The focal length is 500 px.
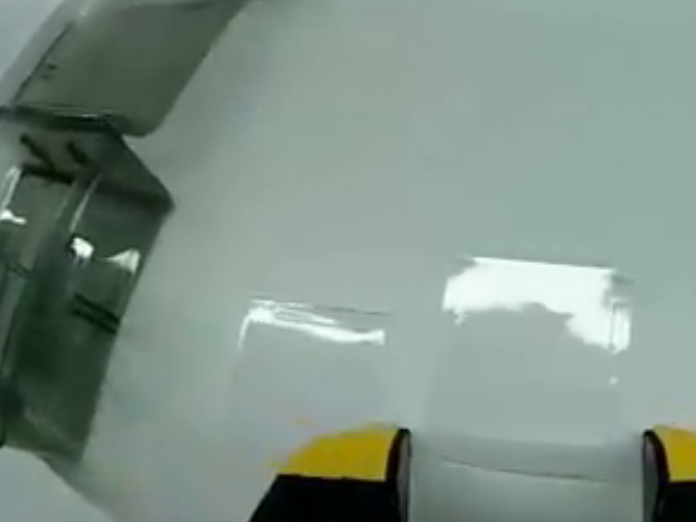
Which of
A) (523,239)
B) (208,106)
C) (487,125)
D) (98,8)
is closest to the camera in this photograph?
(523,239)

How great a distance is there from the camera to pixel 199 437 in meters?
0.151

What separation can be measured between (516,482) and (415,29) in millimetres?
173

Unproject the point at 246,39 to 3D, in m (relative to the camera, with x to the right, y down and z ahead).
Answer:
(-0.055, -0.104, 0.226)

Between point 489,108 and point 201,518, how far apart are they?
0.168 m

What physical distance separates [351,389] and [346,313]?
0.076 ft

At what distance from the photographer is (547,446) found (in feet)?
0.383

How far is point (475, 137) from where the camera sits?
16.1 cm

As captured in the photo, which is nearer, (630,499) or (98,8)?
(630,499)

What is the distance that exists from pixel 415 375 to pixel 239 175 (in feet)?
0.332

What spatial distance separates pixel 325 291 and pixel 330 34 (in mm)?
120

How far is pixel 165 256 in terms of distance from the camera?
184 millimetres

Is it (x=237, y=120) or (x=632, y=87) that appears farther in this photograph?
(x=237, y=120)

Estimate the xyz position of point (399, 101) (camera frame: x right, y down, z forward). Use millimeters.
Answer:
(17, -58, 178)

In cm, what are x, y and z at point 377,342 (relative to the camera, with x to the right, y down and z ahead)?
(0.8, 2.3, 14.4)

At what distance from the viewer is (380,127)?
176mm

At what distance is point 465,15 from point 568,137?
78mm

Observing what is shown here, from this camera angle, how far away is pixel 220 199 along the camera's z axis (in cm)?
18.7

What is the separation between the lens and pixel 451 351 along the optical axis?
13.5 centimetres

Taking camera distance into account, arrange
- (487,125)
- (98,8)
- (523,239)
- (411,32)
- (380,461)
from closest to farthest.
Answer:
1. (380,461)
2. (523,239)
3. (487,125)
4. (411,32)
5. (98,8)

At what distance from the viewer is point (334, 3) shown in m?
0.218

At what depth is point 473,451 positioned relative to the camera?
0.403 feet

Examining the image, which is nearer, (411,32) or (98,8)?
(411,32)
